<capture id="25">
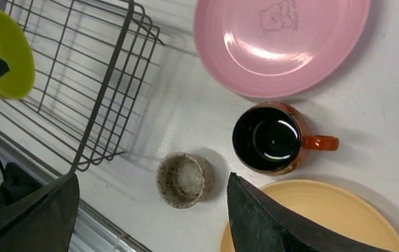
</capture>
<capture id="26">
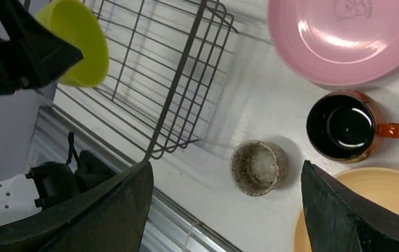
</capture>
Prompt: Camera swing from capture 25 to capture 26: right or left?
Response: left

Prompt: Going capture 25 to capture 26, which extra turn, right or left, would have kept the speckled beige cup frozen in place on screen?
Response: right

